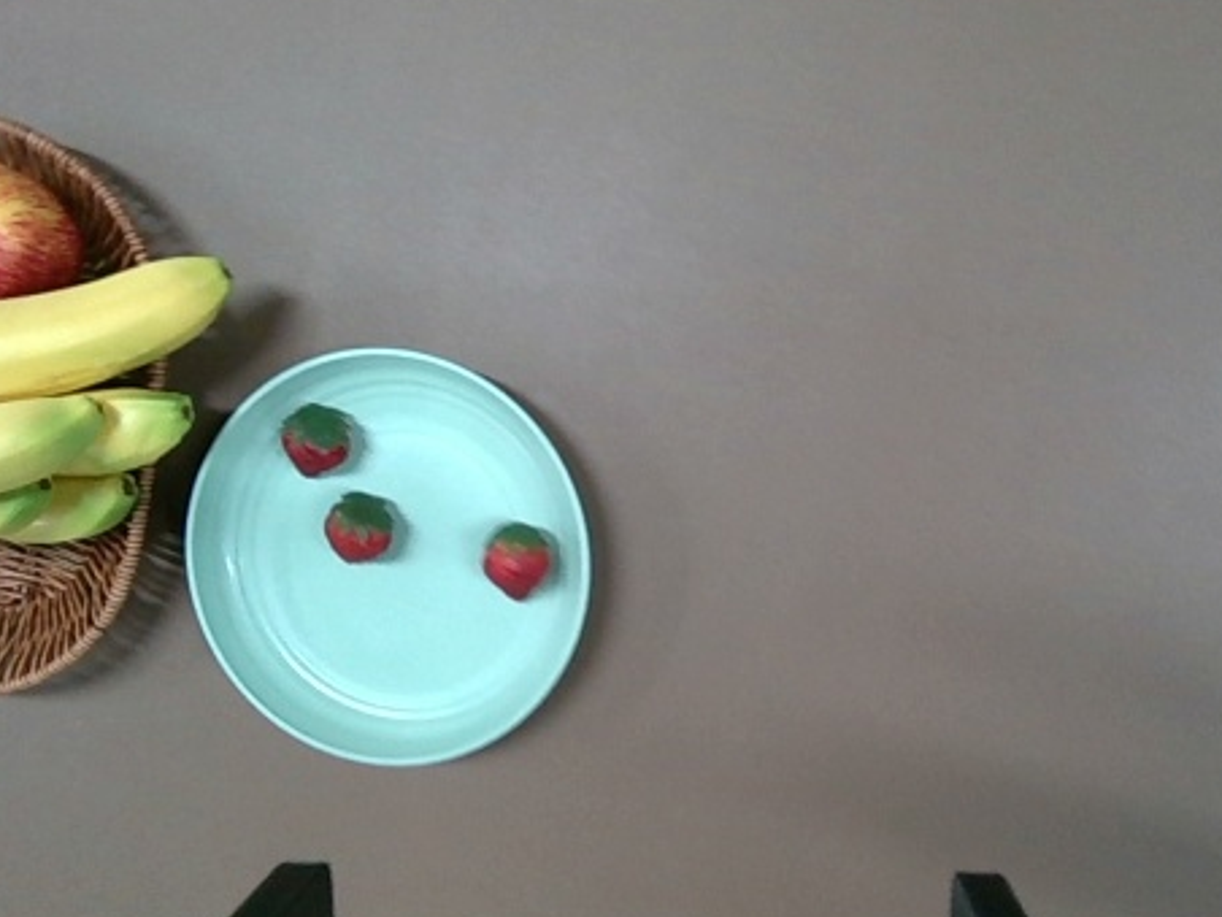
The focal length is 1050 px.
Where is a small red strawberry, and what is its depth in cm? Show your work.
Location: (517, 555)
Opposite edges: (496, 585), (540, 530)
Span in the image = √((540 − 496)² + (585 − 530)²) = 70 px
Real span ≈ 3.2 cm
Distance = focal length × real span ÷ span in the image = 1050 × 3.2 ÷ 70 = 48.0 cm
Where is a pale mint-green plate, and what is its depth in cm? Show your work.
Location: (396, 658)
Opposite edges: (389, 350), (389, 764)
Span in the image = 764 − 350 = 414 px
Real span ≈ 19.8 cm
Distance = focal length × real span ÷ span in the image = 1050 × 19.8 ÷ 414 = 50.2 cm
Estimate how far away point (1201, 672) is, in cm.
48.5
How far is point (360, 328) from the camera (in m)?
0.508
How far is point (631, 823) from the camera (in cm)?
52.3
